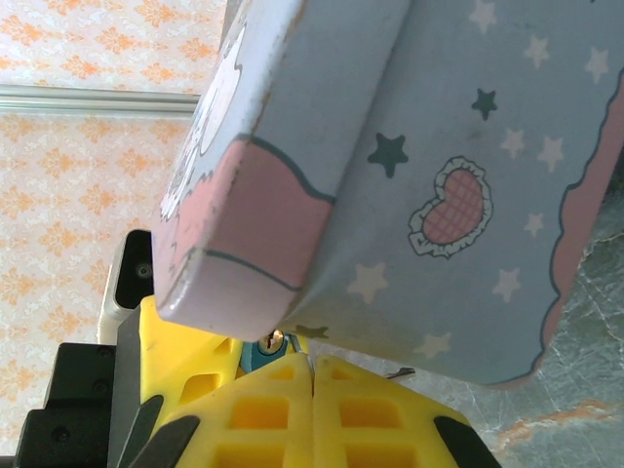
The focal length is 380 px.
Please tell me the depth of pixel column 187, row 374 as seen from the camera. 104 millimeters
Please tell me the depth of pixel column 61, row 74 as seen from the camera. 655 millimeters
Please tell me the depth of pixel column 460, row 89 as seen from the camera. 63 millimeters
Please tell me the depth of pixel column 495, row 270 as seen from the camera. 72 millimeters
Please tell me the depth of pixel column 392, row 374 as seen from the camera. 221 millimeters
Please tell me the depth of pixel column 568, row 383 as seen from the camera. 124 millimeters
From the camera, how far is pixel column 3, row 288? 596 millimeters
